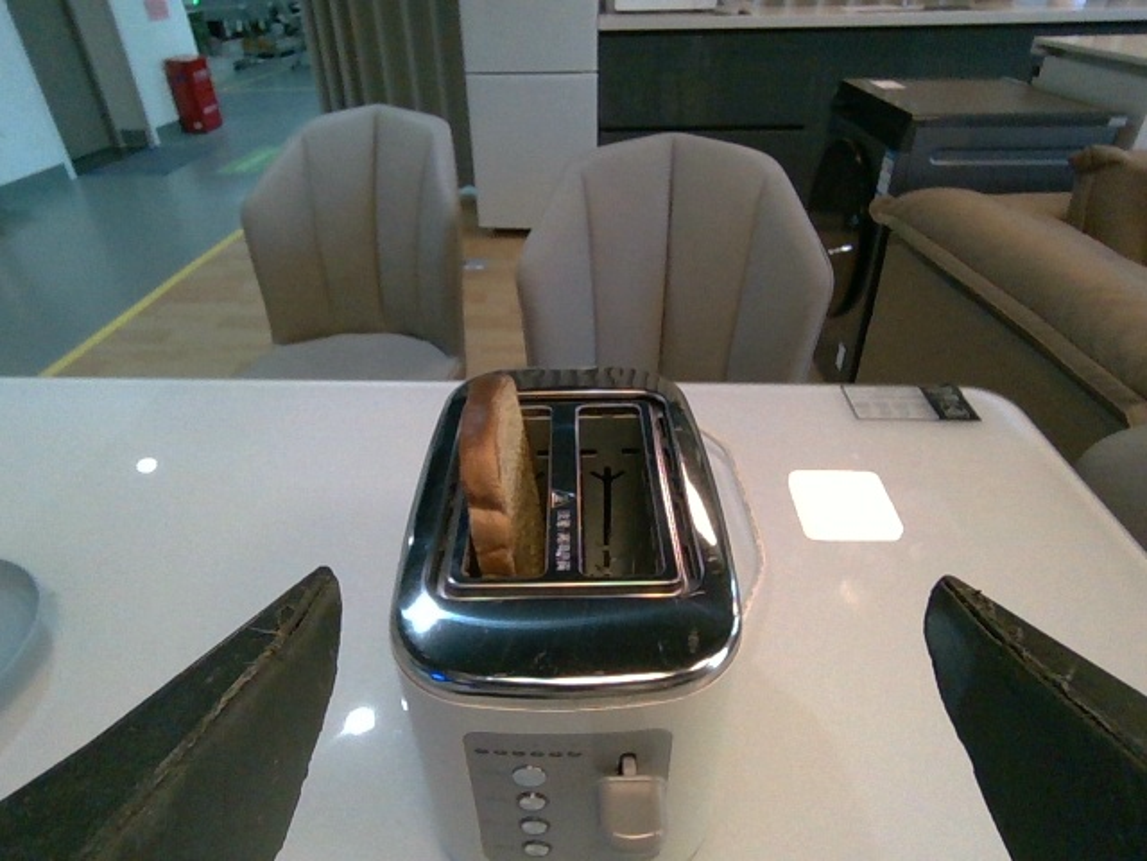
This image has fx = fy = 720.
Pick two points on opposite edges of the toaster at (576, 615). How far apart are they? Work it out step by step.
True size ≈ 14.6 cm
Edges: (391, 615), (739, 615)
Size in pixels = 739 - 391 = 348 px
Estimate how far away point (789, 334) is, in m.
1.134
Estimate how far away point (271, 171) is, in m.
1.377
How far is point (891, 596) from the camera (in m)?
0.560
